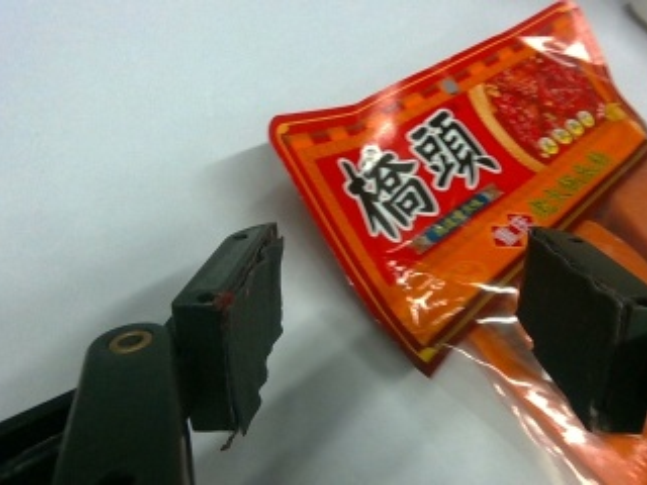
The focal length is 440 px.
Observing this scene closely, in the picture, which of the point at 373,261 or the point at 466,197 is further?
the point at 466,197

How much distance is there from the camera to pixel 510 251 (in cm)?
14.1

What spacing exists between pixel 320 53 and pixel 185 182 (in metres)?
0.089

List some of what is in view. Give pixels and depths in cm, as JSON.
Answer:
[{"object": "packet", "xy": [459, 190], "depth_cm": 15.1}]

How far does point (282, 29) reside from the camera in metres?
0.193

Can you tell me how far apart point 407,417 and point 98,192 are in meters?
0.112

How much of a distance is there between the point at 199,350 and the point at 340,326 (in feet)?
0.215

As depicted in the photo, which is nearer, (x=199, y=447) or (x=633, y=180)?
(x=199, y=447)

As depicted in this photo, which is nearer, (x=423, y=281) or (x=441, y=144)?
(x=423, y=281)

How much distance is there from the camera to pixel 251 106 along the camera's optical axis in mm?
167

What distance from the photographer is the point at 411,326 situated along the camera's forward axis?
0.407ft

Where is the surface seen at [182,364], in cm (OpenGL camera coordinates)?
(-2.2, -1.9, -7.1)

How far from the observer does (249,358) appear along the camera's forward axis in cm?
8.0

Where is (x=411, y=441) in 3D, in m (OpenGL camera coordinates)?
(0.024, -0.055, -0.119)

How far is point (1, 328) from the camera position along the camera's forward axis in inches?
4.48

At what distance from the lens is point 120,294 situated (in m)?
0.123

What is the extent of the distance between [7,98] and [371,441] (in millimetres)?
154

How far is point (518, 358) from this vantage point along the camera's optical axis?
12.8cm
